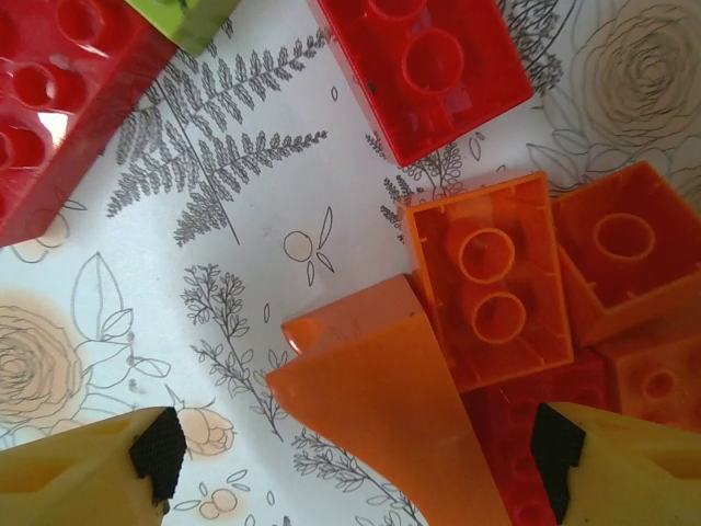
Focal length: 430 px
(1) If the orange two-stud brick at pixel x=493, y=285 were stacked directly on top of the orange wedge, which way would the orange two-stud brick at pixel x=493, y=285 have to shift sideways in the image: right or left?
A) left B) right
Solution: A
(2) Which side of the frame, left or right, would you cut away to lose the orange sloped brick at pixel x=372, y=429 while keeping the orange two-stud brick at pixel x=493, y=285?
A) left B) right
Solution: A
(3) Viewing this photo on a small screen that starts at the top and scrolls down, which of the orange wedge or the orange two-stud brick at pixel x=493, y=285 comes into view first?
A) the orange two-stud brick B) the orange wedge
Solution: A
